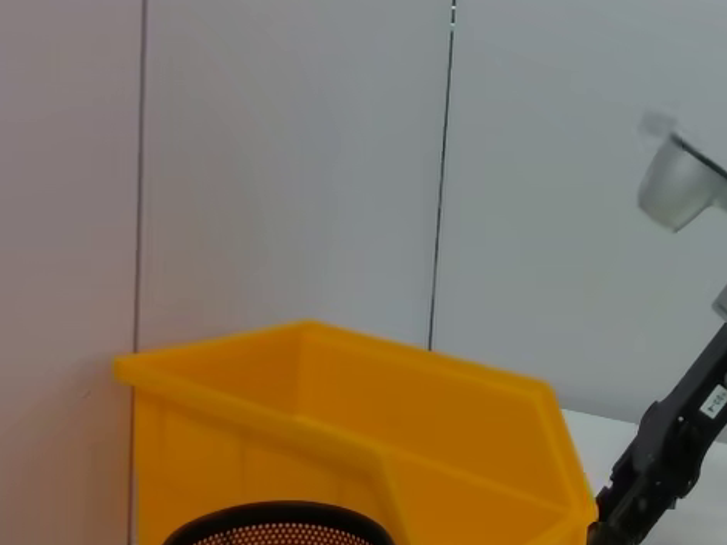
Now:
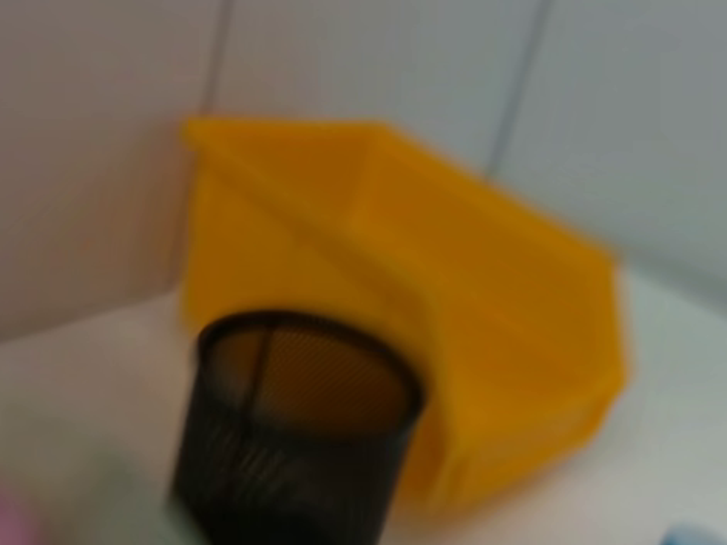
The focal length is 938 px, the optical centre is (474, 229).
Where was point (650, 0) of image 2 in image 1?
out of view
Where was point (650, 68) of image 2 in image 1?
[624, 43]
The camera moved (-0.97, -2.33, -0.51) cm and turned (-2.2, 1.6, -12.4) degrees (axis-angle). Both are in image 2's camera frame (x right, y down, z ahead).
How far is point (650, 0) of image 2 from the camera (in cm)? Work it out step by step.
Same point in image 1: out of view, so can't triangulate
Estimated depth ≈ 82.5 cm
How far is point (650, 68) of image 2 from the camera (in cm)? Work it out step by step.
Same point in image 1: (624, 43)
Lens distortion: small
With the camera's turn undone = (624, 43) rotated by (2.2, -1.6, 12.4) degrees = (639, 40)
Parallax in y = 40 - 68 = -28 px
Pixels from centre = 40 - 229 = -189 px
Depth = (focal length × move down - pixels from centre × move ahead) / parallax = (938 × (-2.33) - (-189) × (-0.51)) / (-28) = (-2185.54 - 96.39) / (-28) = -2281.93 / (-28) = 81.5 cm
